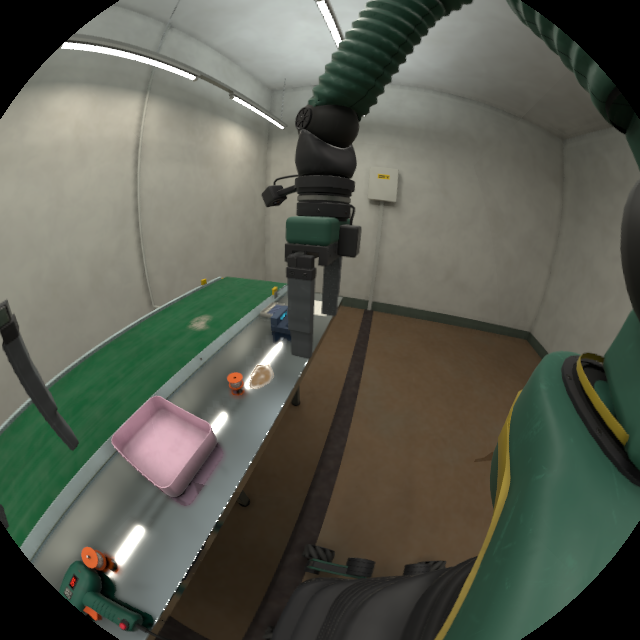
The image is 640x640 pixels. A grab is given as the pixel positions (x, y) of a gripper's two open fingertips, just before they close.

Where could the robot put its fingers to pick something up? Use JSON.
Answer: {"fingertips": [[224, 385], [247, 380]]}

